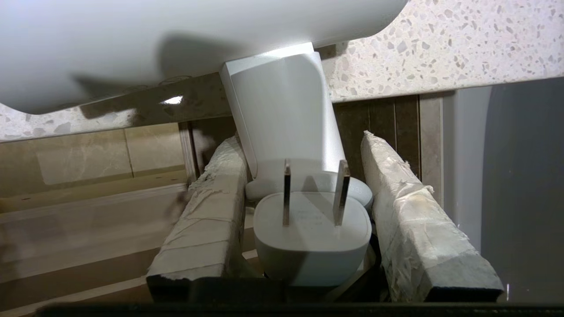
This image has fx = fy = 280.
closer to camera (pixel [407, 74] vs pixel [430, 119]) = Pixel [407, 74].
depth reading for pixel [470, 53] = 6.6 inches.
pixel [518, 245] camera range = 20.9 inches.
3D distance between pixel [518, 245] and pixel [477, 35] = 21.5 inches.
